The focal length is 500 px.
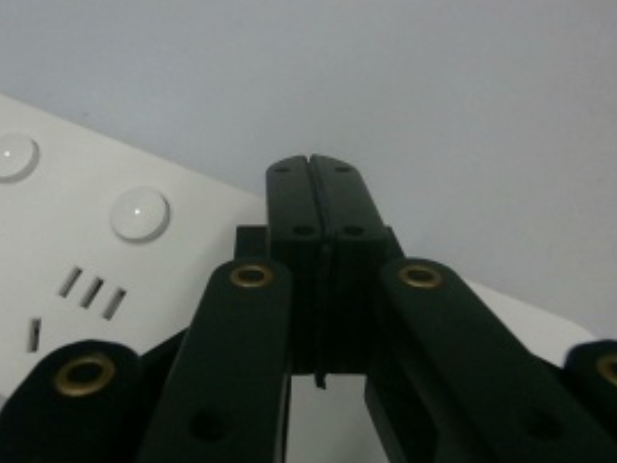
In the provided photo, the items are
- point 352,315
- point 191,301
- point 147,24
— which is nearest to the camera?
point 352,315

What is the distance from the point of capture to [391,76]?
17.8 cm

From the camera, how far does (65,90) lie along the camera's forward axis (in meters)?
0.18

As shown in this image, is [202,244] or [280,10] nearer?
[202,244]

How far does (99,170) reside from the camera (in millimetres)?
128

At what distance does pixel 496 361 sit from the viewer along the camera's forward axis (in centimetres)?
6.1

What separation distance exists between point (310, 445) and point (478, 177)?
3.95 inches

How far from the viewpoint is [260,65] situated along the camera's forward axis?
0.592 ft

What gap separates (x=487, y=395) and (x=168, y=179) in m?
0.10

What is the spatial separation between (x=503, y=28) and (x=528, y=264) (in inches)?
3.63

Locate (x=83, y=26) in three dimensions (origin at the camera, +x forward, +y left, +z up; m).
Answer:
(0.190, 0.089, 0.082)

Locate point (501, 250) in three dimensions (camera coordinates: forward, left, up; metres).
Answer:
(0.151, -0.056, -0.006)

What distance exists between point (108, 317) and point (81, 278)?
12 millimetres

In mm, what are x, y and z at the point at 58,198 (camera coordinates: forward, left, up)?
(125, 65, 9)

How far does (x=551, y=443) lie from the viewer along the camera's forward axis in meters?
0.05

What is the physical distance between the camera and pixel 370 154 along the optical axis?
0.17 meters

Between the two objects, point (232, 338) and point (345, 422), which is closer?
point (232, 338)

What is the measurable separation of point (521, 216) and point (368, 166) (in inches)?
1.93

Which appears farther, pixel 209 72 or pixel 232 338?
pixel 209 72

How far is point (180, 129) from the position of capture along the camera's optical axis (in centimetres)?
16.9

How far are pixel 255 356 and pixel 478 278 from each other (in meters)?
0.10

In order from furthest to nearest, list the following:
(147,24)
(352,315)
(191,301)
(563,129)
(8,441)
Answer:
(147,24) > (563,129) > (191,301) > (352,315) > (8,441)

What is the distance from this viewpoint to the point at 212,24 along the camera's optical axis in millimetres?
189
